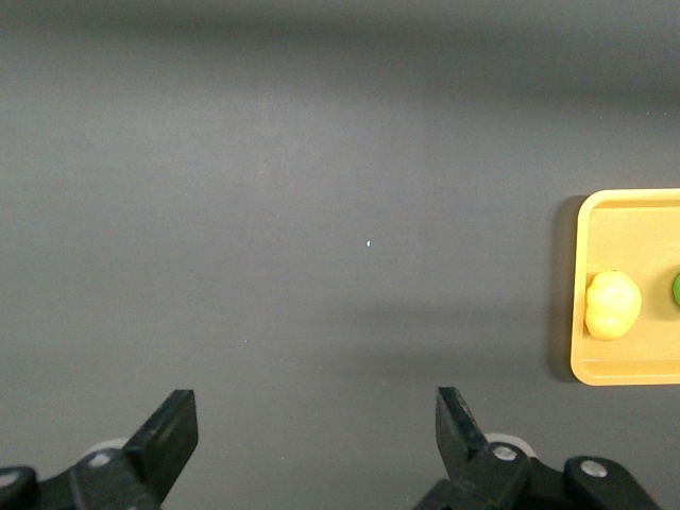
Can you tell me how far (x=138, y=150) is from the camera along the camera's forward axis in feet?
1.78

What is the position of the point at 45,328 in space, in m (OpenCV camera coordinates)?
(-0.419, 0.097, 0.573)

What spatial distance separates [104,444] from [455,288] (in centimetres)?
55.3

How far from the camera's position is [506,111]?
1.768ft

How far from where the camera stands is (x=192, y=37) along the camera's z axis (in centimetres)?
52.6

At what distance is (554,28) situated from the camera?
20.73 inches

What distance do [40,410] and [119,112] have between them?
438 mm

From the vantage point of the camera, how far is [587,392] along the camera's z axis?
58.8 centimetres

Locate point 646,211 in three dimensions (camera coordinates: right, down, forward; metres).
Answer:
(0.412, -0.065, 0.554)

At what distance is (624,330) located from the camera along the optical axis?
20.92 inches

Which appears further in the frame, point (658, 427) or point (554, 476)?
point (658, 427)

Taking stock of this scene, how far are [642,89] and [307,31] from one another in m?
0.44

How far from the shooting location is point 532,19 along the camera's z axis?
525mm

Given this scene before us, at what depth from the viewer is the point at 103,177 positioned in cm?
54.8

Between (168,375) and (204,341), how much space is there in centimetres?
7.4

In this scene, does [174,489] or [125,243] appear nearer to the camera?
[125,243]

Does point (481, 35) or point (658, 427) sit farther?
point (658, 427)
